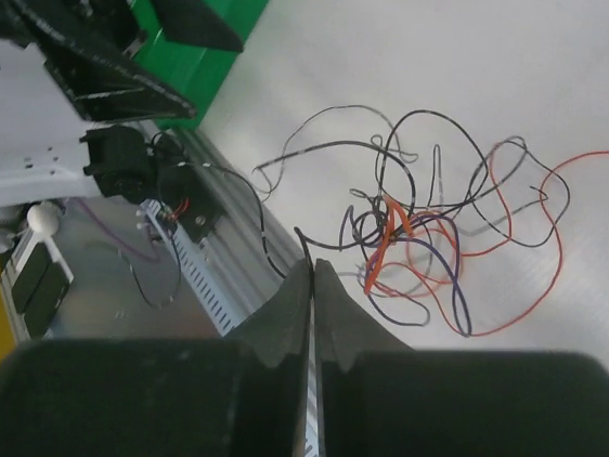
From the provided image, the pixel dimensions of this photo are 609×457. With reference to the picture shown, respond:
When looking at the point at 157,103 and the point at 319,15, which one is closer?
the point at 157,103

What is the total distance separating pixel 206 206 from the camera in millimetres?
609

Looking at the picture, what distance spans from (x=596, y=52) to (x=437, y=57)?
0.15m

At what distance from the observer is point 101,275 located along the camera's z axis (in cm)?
74.7

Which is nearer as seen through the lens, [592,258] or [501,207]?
[592,258]

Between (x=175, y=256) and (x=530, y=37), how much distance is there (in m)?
0.53

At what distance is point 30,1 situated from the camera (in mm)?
243

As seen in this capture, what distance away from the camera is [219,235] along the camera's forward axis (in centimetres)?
59.8

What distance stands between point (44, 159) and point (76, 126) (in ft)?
1.15

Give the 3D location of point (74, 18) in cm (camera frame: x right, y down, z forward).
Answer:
(-14.1, -12.9, 26.0)

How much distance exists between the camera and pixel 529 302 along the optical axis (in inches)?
14.66

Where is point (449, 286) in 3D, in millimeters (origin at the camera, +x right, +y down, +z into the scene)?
(143, 57, 414)

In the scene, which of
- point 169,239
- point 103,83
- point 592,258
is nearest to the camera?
point 103,83

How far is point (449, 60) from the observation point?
1.464 feet

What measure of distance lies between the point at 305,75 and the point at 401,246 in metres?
0.27

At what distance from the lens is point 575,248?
0.36 metres

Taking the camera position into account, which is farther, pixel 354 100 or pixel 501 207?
pixel 354 100

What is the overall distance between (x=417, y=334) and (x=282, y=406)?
15.83 inches

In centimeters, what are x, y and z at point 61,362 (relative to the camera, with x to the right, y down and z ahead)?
(-1.9, 1.0, 3.3)

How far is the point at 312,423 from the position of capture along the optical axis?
0.292ft

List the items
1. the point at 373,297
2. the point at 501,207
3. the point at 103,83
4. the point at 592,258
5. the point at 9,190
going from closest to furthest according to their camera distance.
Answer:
1. the point at 103,83
2. the point at 592,258
3. the point at 501,207
4. the point at 373,297
5. the point at 9,190

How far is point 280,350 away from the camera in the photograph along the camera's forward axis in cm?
7.4
